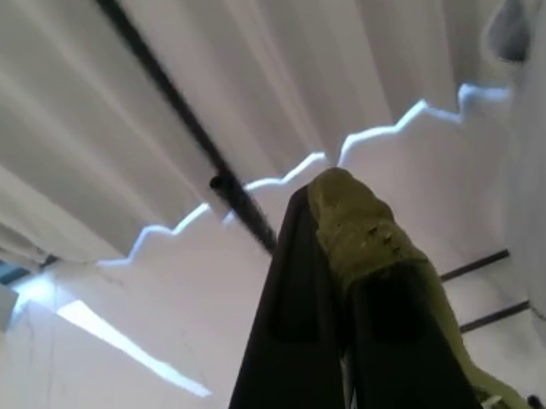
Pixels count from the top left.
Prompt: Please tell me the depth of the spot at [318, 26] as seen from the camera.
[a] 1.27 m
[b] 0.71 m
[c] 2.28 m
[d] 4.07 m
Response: a

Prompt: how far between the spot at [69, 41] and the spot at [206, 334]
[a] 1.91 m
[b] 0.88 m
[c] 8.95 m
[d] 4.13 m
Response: b

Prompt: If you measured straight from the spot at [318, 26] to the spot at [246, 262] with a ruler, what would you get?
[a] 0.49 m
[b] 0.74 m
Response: b

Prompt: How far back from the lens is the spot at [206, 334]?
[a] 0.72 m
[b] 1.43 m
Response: b

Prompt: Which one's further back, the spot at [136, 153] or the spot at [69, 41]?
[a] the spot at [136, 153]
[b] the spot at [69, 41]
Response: a

